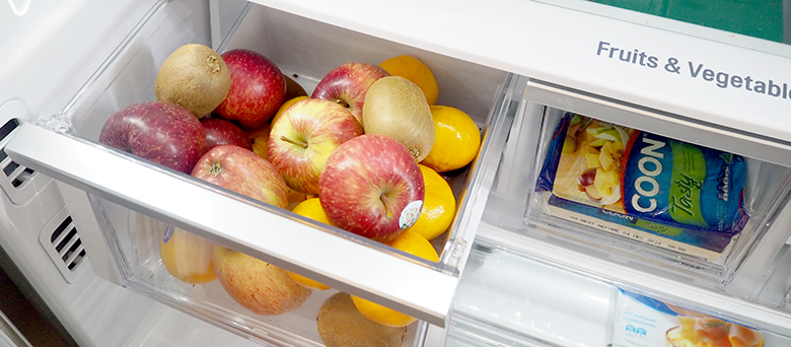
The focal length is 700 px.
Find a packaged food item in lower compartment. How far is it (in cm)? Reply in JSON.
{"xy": [644, 186], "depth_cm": 56.0}
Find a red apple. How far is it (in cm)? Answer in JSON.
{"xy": [157, 134], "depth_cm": 52.6}
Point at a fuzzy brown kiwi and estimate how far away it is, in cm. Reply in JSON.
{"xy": [400, 114], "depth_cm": 52.9}
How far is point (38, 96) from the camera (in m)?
0.525
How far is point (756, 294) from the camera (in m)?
0.560
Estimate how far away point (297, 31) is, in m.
0.678
